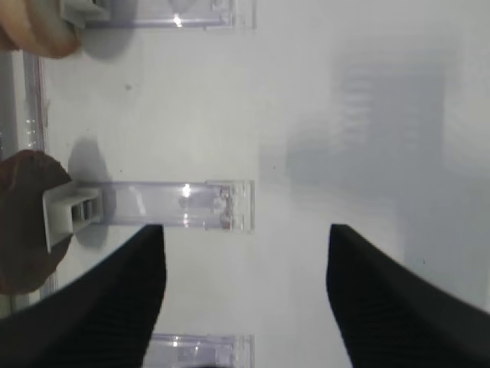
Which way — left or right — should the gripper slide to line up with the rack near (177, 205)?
left
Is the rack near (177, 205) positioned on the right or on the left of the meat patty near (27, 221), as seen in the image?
right
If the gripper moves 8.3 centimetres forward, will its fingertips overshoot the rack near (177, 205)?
nope
